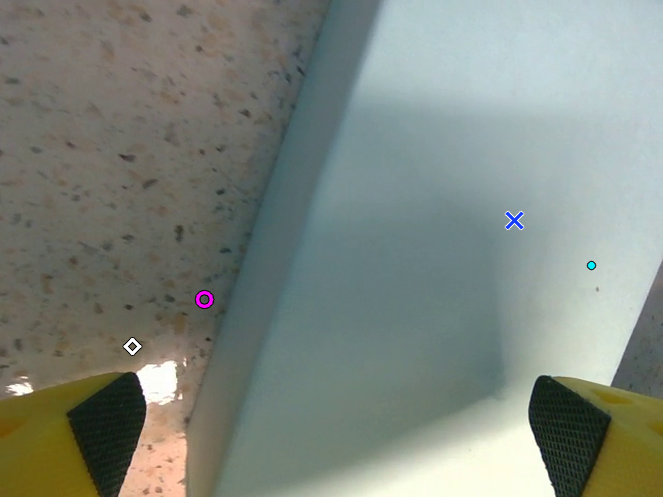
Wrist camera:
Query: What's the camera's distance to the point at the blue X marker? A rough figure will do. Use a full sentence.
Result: Relative to the camera, the point at the blue X marker sits at a depth of 98 millimetres.
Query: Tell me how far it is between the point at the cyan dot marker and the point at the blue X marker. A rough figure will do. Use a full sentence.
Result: The vector from the point at the cyan dot marker to the point at the blue X marker has a length of 32 millimetres.
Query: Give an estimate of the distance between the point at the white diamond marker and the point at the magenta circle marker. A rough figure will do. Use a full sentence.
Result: Between the point at the white diamond marker and the point at the magenta circle marker, the distance is 22 millimetres.
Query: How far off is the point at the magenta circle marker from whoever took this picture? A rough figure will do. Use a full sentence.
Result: The point at the magenta circle marker appears at a camera distance of 110 millimetres.
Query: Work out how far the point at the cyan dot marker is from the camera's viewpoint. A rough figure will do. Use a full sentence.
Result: The distance from the camera to the point at the cyan dot marker is 110 millimetres.
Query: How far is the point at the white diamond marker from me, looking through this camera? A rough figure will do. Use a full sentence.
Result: The distance between the lens and the point at the white diamond marker is 106 millimetres.
